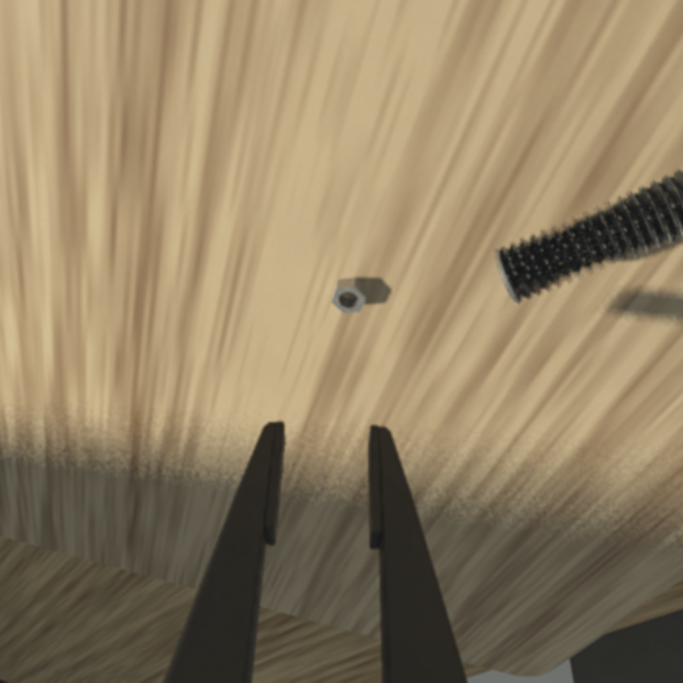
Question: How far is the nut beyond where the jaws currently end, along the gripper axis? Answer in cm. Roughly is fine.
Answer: 5 centimeters

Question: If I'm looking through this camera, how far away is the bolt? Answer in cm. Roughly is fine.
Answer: 13 centimeters

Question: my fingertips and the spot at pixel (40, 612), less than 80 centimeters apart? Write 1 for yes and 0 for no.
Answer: 1

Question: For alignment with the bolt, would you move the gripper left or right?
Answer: right

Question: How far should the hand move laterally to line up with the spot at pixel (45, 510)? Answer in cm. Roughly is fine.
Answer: 14 centimeters to the left

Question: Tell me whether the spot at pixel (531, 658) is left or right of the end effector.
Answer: right

